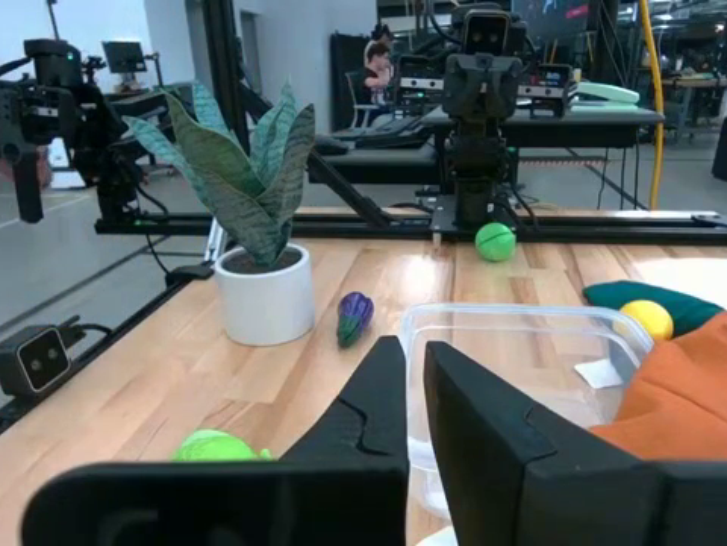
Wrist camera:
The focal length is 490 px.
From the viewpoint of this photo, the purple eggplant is 481 millimetres away.
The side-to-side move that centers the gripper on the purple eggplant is 15 millimetres left.
